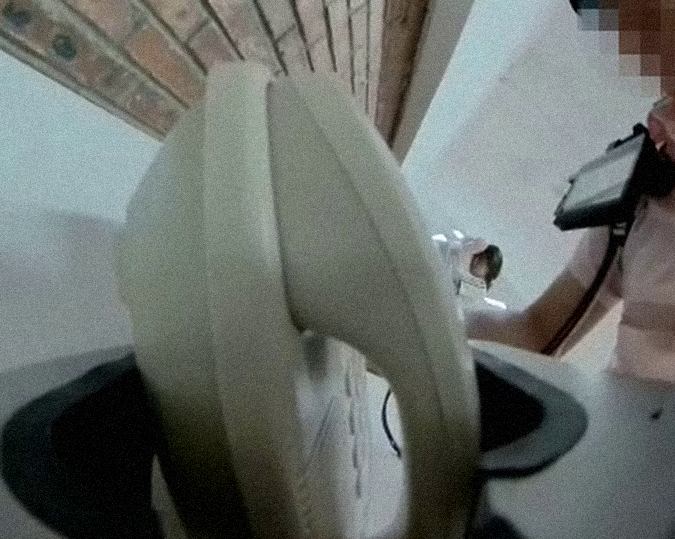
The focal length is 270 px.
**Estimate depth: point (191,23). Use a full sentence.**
From where the picture was taken, point (191,23) is about 0.21 m away.

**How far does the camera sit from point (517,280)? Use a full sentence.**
Point (517,280) has a depth from the camera of 3.70 m.

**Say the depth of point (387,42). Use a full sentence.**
The camera sees point (387,42) at a depth of 0.55 m.

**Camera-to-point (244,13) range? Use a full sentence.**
Along the camera's viewing axis, point (244,13) is 0.25 m out.

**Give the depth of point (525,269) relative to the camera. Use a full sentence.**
From the lens, point (525,269) is about 3.49 m away.

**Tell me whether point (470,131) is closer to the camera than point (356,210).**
no

